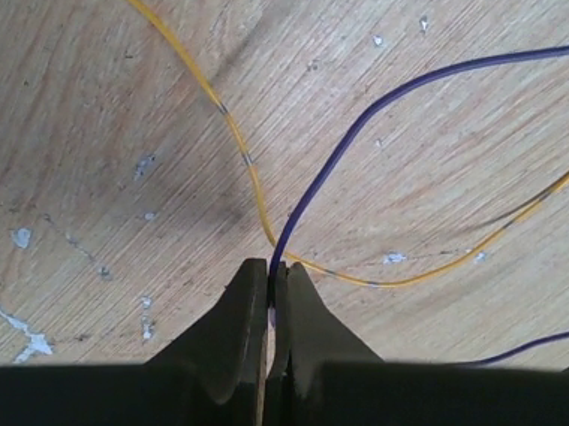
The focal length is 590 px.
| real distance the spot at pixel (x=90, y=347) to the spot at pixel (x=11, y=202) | 0.06 meters |
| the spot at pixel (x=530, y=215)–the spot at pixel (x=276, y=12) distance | 0.10 meters |
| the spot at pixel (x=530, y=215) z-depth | 0.18 meters |
